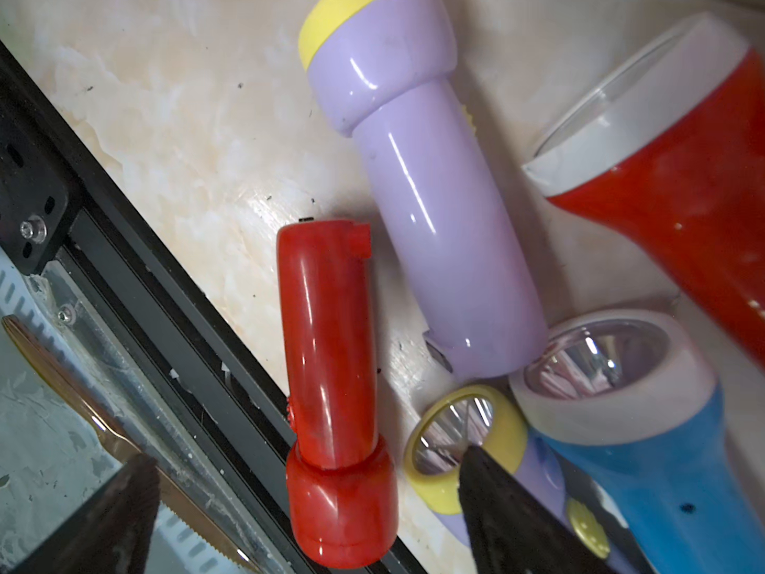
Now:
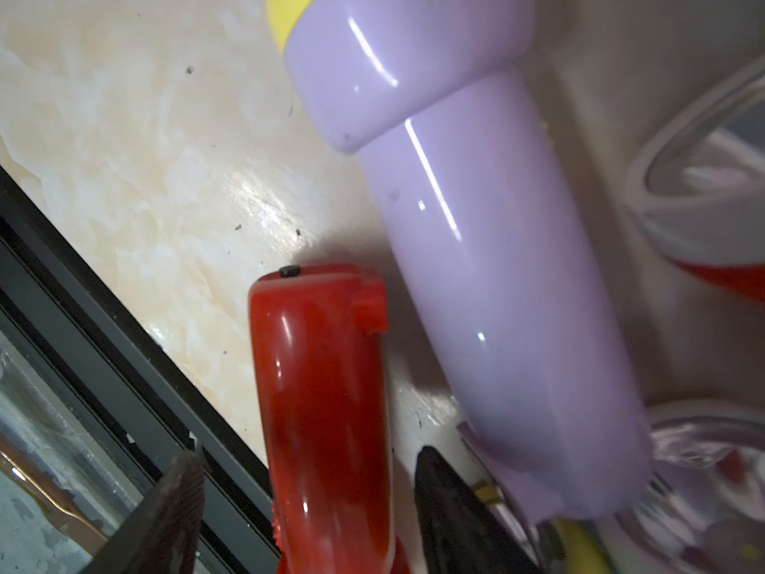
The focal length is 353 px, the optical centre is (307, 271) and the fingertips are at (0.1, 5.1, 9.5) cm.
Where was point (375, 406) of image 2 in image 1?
[364, 317]
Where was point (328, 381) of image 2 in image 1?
[330, 296]
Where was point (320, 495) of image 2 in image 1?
[325, 385]
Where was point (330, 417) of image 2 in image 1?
[332, 322]
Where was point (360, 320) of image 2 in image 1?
[352, 248]
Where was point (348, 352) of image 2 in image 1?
[344, 273]
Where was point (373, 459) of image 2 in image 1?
[361, 361]
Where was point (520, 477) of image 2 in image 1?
[457, 350]
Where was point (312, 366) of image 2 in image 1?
[319, 284]
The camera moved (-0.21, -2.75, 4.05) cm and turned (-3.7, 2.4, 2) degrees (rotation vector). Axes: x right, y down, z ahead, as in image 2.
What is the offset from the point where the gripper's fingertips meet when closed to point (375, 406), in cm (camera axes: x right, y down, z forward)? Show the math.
Same point in image 1: (364, 317)
Lens distortion: small
With the camera's turn undone = (364, 317) rotated by (3.7, -2.4, -2) degrees = (350, 292)
Disparity in y = 292 - 406 = -114 px
Pixels from centre = 292 - 271 = 21 px
Depth = (focal length * move down - pixels from centre * move ahead) / disparity = (353 * (-2.75) - 21 * 4.05) / (-114) = (-970.75 - 85.05) / (-114) = -1055.8 / (-114) = 9.3 cm
Right of the camera ~ 1.8 cm
Down from the camera ~ 3.3 cm
Offset = (right, down, depth) - fingertips = (1.8, 3.3, 9.3) - (0.1, 5.1, 9.5) = (1.7, -1.8, -0.2) cm
If I closed now, would that point be between the fingertips? maybe
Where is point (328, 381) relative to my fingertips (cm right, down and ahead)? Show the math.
Same point in image 1: (330, 296)
Lens distortion: small
With the camera's turn undone = (330, 296) rotated by (3.7, -2.4, -2) degrees = (316, 273)
Disparity in y = 273 - 381 = -108 px
Pixels from centre = 273 - 271 = 2 px
Depth = (focal length * move down - pixels from centre * move ahead) / disparity = (353 * (-2.75) - 2 * 4.05) / (-108) = (-970.75 - 8.1) / (-108) = -978.85 / (-108) = 9.1 cm
Right of the camera ~ 0.5 cm
Down from the camera ~ 2.6 cm
Offset = (right, down, depth) - fingertips = (0.5, 2.6, 9.1) - (0.1, 5.1, 9.5) = (0.4, -2.5, -0.4) cm
If I closed now, would that point be between the fingertips? no
